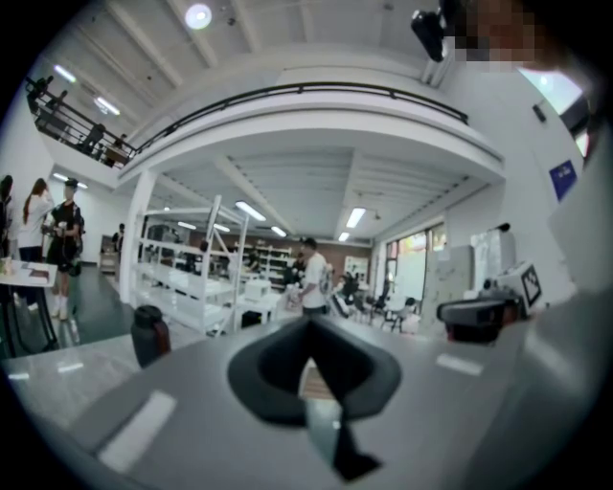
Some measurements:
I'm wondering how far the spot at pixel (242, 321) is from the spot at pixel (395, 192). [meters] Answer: 3.48 meters
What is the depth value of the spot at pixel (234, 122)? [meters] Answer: 1.24 meters
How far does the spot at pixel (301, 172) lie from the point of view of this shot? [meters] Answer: 2.23 meters
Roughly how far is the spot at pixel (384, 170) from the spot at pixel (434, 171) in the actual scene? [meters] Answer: 0.77 meters
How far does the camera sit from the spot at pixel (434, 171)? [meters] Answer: 1.58 meters
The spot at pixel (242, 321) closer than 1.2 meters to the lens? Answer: No
